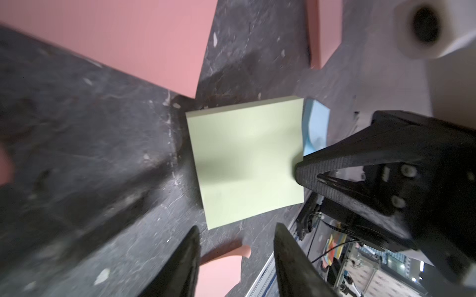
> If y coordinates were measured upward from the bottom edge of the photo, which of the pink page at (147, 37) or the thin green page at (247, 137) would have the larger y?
the pink page
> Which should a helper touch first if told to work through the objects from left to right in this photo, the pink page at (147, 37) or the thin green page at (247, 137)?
the pink page
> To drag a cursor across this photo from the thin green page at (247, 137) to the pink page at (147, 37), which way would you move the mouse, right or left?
left
